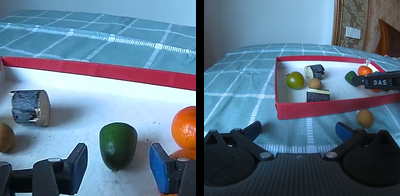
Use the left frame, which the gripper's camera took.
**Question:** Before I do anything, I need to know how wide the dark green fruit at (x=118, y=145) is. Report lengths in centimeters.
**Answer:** 2.8

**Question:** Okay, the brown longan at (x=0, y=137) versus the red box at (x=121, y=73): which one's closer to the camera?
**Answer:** brown longan

